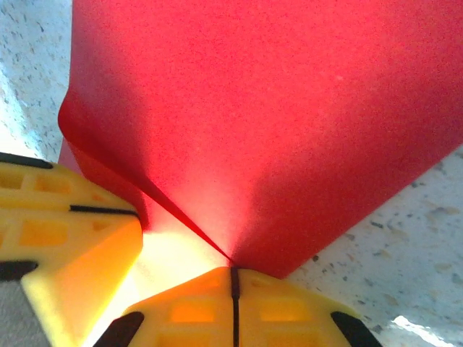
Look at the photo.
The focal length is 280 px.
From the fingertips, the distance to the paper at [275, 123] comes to 5.6 cm.
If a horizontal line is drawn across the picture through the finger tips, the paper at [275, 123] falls above it.
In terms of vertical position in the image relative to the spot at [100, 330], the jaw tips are further up.
